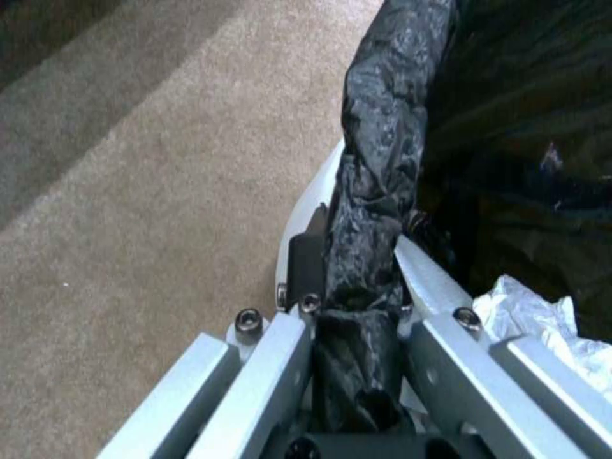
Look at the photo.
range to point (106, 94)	43.9 cm.
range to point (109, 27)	47.2 cm.
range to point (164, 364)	36.0 cm.
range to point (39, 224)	37.0 cm.
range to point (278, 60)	53.7 cm.
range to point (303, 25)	57.9 cm.
